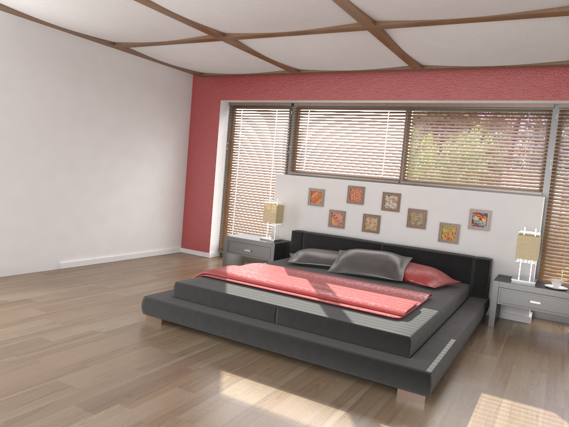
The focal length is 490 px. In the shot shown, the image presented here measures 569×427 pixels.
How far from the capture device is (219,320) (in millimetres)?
3404

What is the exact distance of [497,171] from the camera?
5076 millimetres

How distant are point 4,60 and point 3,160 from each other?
0.91 m

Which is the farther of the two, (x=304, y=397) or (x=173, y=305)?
(x=173, y=305)

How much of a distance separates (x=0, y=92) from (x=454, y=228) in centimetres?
451

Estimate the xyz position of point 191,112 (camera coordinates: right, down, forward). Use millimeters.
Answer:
(-1266, -1380, 6741)

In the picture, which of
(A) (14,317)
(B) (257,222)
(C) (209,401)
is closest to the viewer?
(C) (209,401)

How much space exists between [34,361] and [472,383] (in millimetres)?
2644

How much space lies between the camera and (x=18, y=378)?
2.63 metres

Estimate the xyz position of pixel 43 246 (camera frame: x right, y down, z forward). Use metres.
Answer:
(-2.47, 0.33, 5.05)

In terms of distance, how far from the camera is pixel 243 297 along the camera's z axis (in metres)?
3.49

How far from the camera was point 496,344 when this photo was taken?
393cm

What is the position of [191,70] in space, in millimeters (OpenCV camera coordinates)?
(-1144, -1769, 6091)

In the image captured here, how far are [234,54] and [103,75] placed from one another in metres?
1.59

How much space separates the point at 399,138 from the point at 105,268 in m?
3.56

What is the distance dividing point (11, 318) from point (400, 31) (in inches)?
142

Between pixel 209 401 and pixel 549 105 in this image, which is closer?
pixel 209 401

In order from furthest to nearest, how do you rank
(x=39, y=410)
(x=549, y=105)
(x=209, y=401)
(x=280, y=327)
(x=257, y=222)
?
(x=257, y=222), (x=549, y=105), (x=280, y=327), (x=209, y=401), (x=39, y=410)

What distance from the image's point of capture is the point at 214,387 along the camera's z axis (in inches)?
107

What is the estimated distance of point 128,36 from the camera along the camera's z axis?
4.55m

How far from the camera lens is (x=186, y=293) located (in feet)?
12.3

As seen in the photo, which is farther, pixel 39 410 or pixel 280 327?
pixel 280 327

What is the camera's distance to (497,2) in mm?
2973
